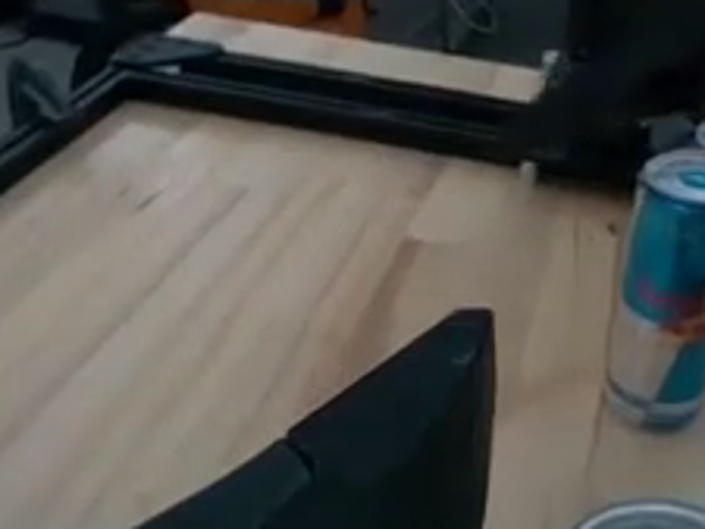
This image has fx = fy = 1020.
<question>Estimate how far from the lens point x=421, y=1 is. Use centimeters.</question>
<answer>~309.6 centimeters</answer>
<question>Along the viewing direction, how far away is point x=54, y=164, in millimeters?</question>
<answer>~724 millimeters</answer>
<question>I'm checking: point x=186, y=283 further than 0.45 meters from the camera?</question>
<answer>yep</answer>
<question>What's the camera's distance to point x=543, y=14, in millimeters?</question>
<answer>~3042 millimeters</answer>
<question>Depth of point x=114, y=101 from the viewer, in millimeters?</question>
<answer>~792 millimeters</answer>
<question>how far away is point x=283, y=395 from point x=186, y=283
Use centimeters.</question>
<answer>~11.4 centimeters</answer>
